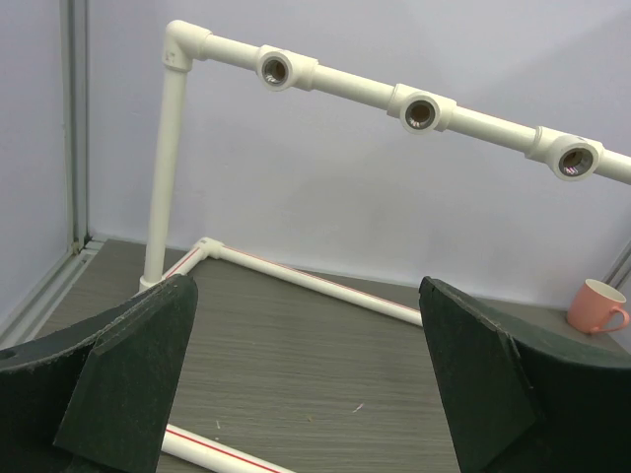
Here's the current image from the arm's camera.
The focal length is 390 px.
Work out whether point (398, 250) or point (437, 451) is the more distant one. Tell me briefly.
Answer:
I'd go with point (398, 250).
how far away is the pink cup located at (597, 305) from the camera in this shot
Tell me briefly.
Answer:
Maybe 0.823 metres.
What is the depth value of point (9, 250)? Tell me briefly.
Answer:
I'd estimate 0.521 metres.
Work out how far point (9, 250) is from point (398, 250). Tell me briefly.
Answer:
My estimate is 0.680 metres.
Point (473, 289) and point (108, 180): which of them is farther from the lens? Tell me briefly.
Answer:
Point (473, 289) sits farther back.
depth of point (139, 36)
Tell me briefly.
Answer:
Point (139, 36) sits about 0.603 metres away.
